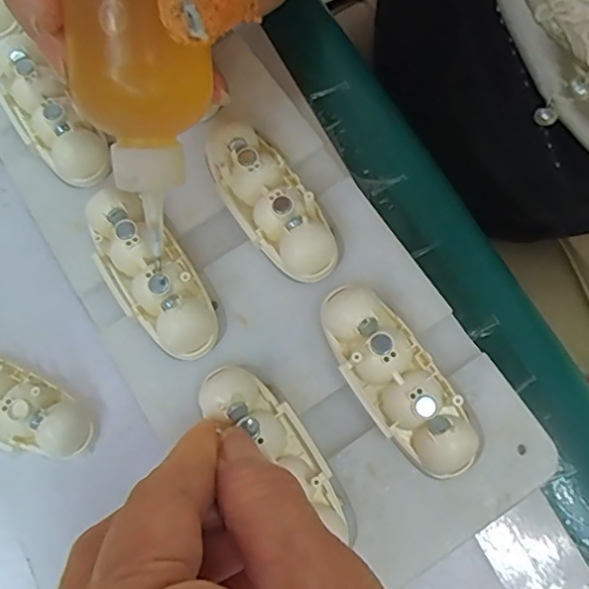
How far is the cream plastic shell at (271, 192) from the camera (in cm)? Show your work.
Edge pixels: (211, 131), (330, 273)
Real size: about 6.1 cm
Size in the image = sqrt((330 - 211)^2 + (273 - 131)^2) = 185 px
Focal length: about 590 px
Distance = focal length * real size / size in the image = 590 * 6.1 / 185 = 19.5 cm
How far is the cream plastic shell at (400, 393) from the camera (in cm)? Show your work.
Edge pixels: (328, 294), (465, 470)
Real size: about 6.7 cm
Size in the image = sqrt((465 - 328)^2 + (470 - 294)^2) = 223 px
Distance = focal length * real size / size in the image = 590 * 6.7 / 223 = 17.7 cm
